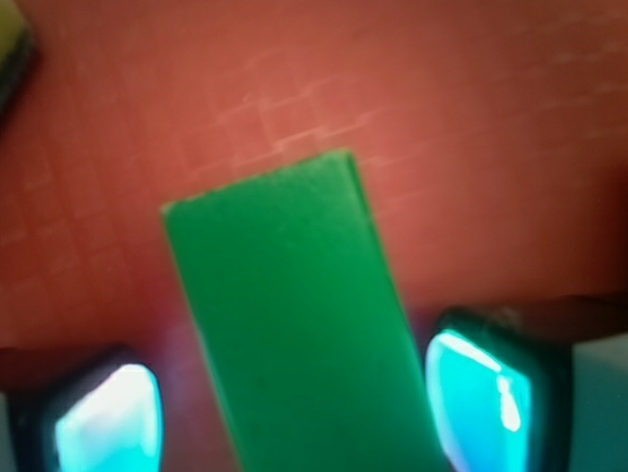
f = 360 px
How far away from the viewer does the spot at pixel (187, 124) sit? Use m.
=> Roughly 0.071 m.
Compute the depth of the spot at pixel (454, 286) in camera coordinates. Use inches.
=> Roughly 2.9 in.
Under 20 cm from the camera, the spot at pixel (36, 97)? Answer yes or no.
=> Yes.
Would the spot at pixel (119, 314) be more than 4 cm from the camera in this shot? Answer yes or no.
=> Yes.
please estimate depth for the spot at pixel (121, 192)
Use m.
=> Roughly 0.070 m.
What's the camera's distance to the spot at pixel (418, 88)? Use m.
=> Roughly 0.074 m.
